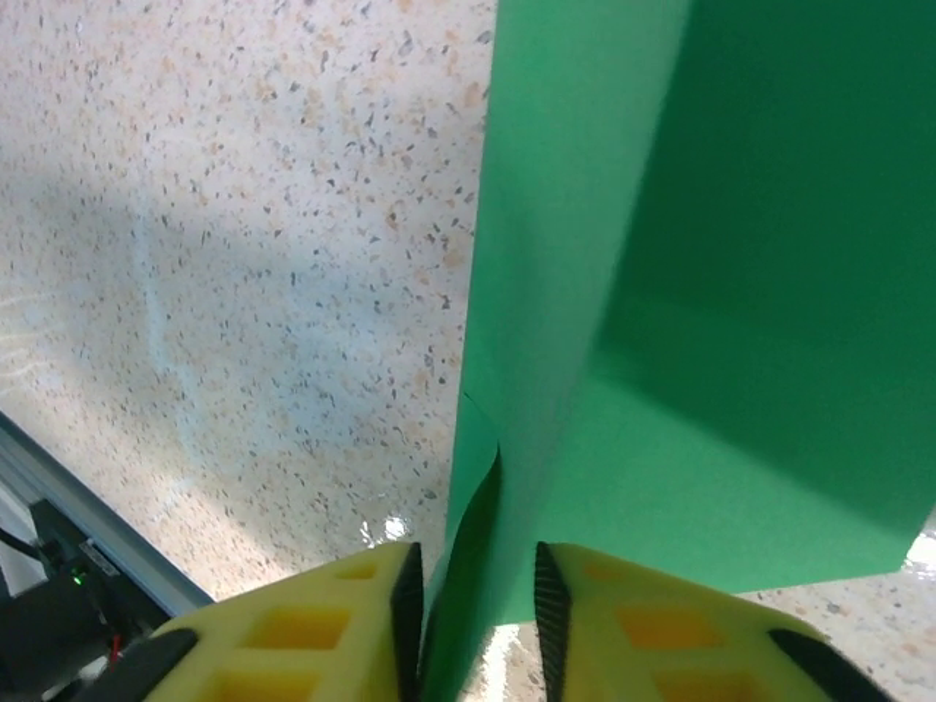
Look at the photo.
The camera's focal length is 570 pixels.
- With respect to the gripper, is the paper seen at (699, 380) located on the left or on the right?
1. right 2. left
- 1
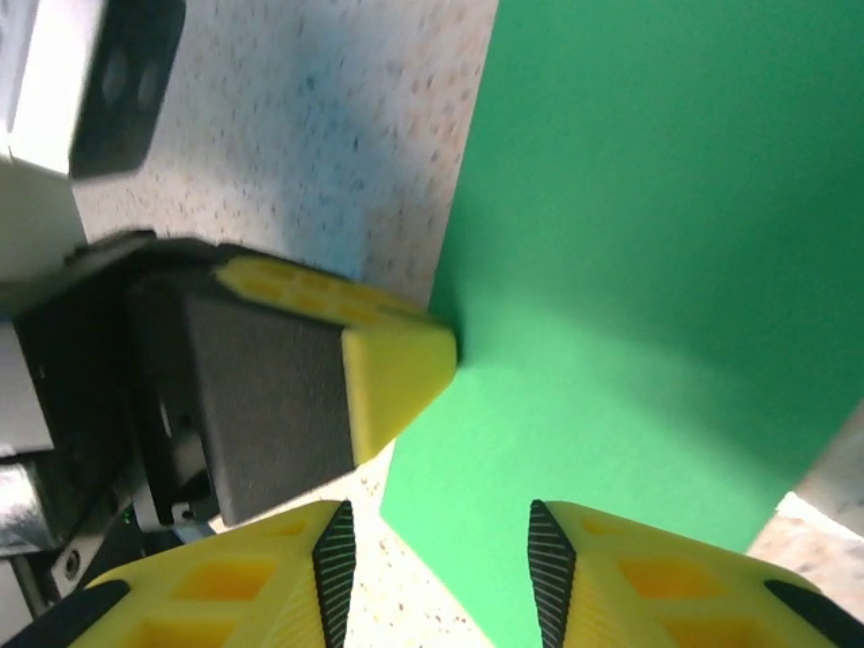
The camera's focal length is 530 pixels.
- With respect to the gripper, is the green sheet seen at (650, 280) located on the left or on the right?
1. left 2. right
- 2
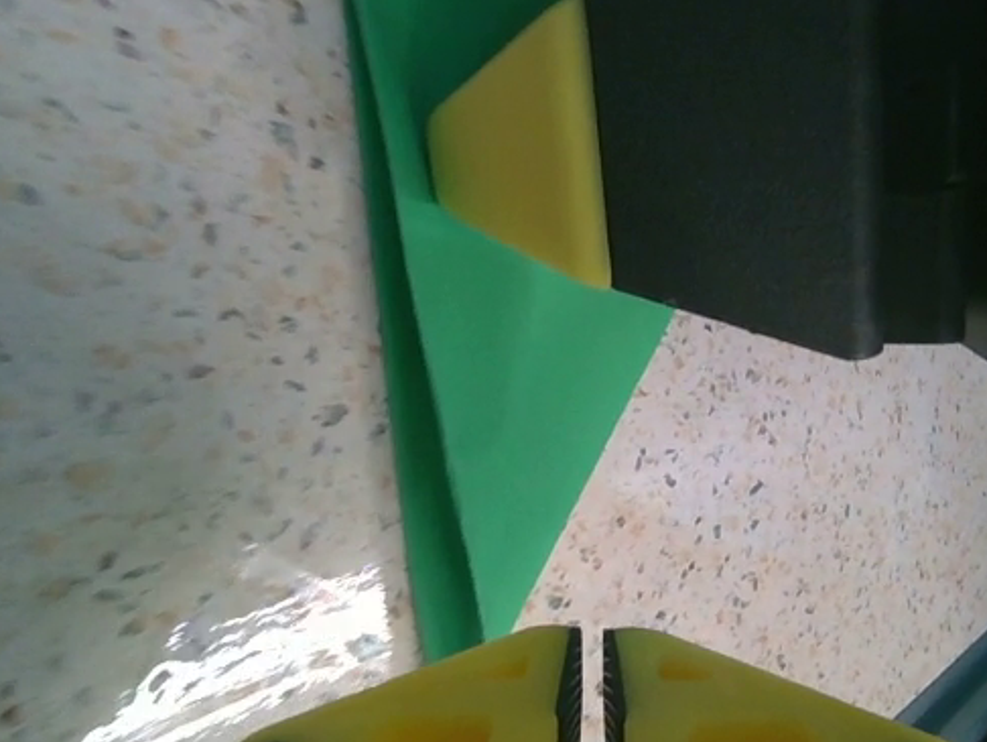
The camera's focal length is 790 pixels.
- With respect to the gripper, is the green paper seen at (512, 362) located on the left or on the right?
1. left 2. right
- 1
